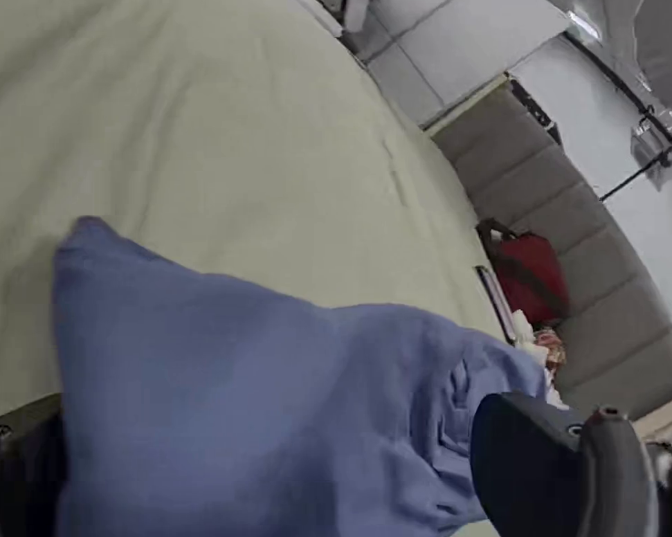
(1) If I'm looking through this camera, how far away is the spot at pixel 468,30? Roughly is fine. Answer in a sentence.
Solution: The distance from the camera to the spot at pixel 468,30 comes out to 106 inches.
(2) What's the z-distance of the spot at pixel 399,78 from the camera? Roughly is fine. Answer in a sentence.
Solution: The camera sees the spot at pixel 399,78 at a depth of 119 inches.
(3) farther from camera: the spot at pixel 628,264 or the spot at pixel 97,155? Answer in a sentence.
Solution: Of the spot at pixel 628,264 and the spot at pixel 97,155, the one sitting further away is the spot at pixel 628,264.
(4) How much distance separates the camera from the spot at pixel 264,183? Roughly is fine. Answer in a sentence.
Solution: The depth at the spot at pixel 264,183 is 9 inches.
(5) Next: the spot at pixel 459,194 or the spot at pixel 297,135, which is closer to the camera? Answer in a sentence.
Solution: Between the spot at pixel 459,194 and the spot at pixel 297,135, the one more in the foreground is the spot at pixel 297,135.
